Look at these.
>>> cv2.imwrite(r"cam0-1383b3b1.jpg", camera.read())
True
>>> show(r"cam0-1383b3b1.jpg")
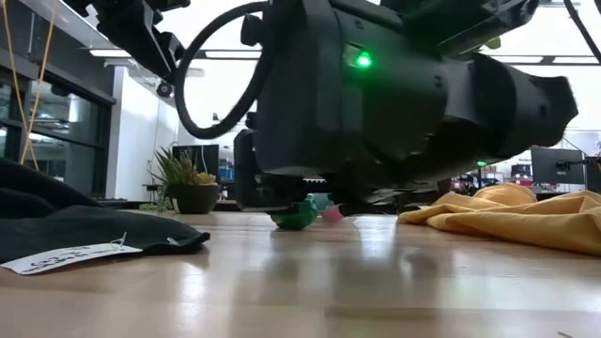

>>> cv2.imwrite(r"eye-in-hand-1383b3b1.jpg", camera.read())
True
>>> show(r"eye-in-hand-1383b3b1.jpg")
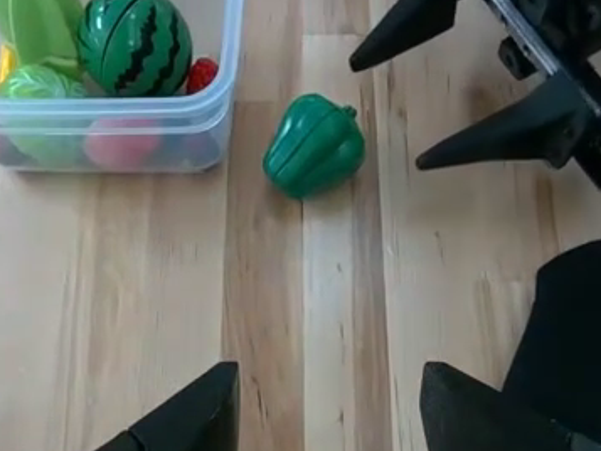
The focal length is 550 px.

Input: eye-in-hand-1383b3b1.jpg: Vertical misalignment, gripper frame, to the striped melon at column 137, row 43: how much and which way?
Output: Up by 0.083 meters.
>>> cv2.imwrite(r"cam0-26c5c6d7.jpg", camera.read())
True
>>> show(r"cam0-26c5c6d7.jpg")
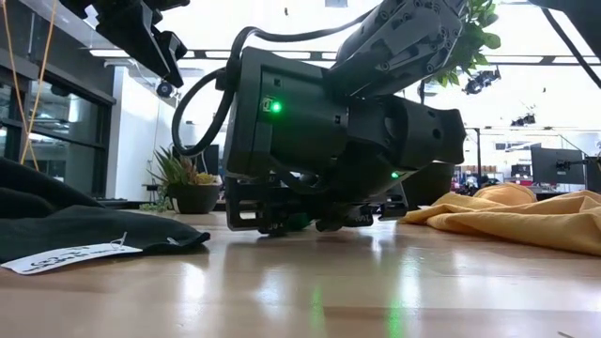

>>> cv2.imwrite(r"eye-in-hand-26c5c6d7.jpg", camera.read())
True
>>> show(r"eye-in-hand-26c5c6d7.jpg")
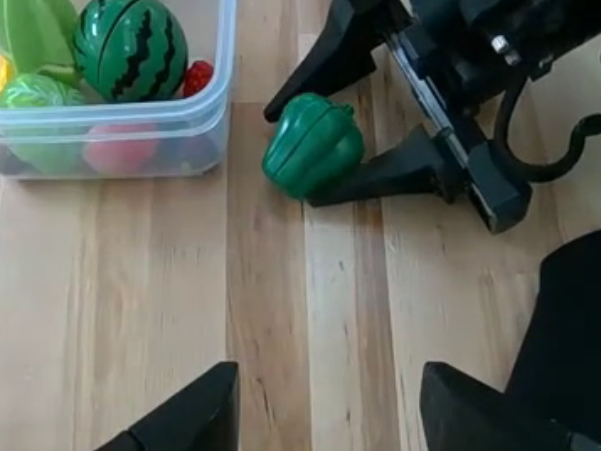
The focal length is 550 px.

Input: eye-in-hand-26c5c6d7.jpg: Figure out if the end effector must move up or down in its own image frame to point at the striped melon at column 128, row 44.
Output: Up.
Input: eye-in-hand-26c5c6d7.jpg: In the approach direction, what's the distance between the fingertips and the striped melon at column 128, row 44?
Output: Approximately 0.210 meters.
